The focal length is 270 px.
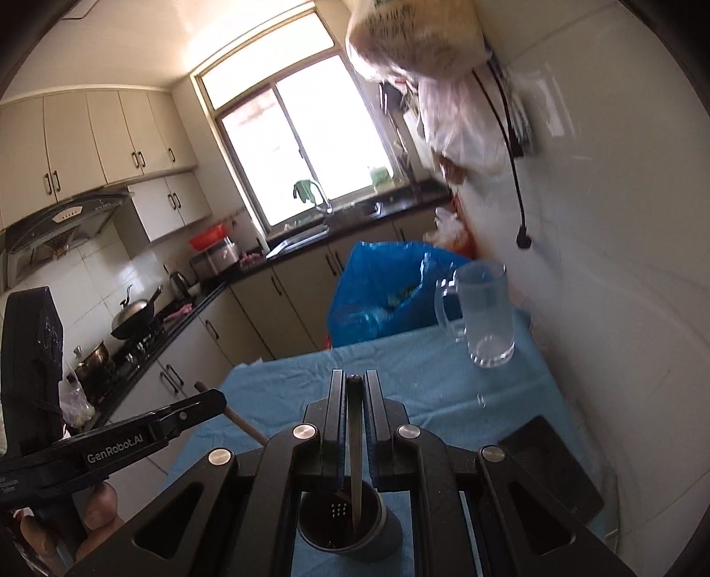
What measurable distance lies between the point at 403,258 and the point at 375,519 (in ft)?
2.24

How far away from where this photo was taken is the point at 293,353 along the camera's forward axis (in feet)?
6.22

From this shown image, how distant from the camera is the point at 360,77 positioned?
139.2 cm

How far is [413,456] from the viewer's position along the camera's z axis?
2.70 inches

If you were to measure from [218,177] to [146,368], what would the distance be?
5.235 ft

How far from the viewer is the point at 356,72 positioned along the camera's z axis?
137.9 cm

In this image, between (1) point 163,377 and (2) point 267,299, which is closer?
(1) point 163,377

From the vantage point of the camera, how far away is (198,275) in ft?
5.38

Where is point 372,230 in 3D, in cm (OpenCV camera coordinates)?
(12.0, -40.3, 138.7)

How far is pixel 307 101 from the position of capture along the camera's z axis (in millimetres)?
1576

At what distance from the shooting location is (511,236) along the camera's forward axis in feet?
2.04

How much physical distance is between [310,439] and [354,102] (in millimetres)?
2100

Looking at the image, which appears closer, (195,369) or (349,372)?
(349,372)

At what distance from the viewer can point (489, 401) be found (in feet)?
1.09

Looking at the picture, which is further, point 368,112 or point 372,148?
point 372,148

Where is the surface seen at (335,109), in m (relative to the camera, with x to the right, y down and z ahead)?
(-0.101, -1.425, 1.591)

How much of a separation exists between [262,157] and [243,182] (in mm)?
254

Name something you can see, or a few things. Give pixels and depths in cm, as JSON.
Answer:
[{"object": "dark phone", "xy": [550, 465], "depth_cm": 20.3}]
